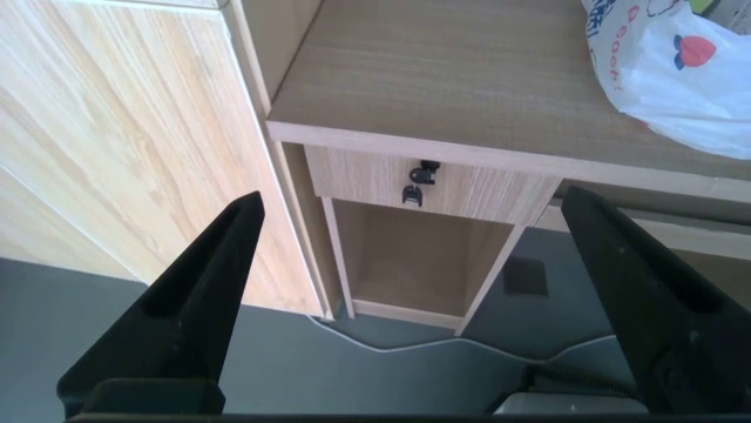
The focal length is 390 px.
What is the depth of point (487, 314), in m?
0.934
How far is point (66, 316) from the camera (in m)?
0.957
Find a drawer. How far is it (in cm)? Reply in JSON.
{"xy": [475, 193], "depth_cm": 42.8}
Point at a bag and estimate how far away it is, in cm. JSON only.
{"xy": [671, 60], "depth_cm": 29.0}
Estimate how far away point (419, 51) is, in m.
0.431
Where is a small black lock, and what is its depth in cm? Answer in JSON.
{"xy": [411, 193], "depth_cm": 42.0}
